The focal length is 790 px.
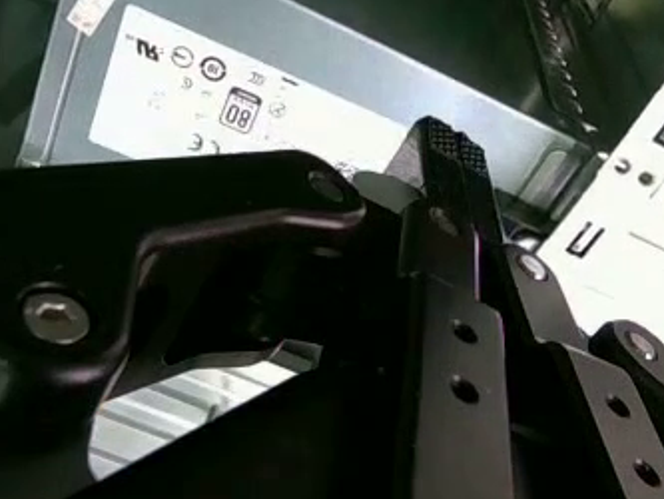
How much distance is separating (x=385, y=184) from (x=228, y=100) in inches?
3.39

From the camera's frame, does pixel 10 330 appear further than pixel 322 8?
No

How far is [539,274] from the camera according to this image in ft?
0.406

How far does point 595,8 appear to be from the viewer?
28.6 centimetres

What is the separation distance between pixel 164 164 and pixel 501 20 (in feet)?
0.596

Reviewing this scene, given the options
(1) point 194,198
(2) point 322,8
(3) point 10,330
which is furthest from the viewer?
(2) point 322,8

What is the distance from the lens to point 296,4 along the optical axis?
19.2 centimetres

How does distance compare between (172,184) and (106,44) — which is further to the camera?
(106,44)

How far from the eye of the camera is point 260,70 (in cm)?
20.3

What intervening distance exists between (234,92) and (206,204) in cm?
11.4

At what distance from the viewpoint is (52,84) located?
21.2cm

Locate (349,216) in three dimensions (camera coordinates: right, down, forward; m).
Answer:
(0.003, -0.005, 0.113)

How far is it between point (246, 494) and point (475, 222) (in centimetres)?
6.8

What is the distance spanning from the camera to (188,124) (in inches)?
8.42

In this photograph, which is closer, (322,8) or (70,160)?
(322,8)

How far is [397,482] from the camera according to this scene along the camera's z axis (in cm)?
6.9

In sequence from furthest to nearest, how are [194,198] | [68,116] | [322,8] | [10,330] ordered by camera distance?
[68,116]
[322,8]
[194,198]
[10,330]

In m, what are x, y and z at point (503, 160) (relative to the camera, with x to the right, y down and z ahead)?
(0.046, -0.024, 0.209)

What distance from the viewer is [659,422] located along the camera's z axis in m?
0.106

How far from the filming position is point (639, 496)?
78 millimetres

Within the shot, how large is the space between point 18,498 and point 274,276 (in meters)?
0.047

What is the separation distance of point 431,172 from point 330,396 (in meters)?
0.061

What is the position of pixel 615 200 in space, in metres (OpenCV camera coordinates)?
(0.072, -0.012, 0.195)
